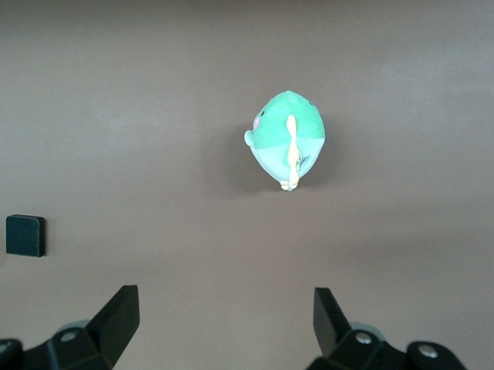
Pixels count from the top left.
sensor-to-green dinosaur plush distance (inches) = 16
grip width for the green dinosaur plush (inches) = 4
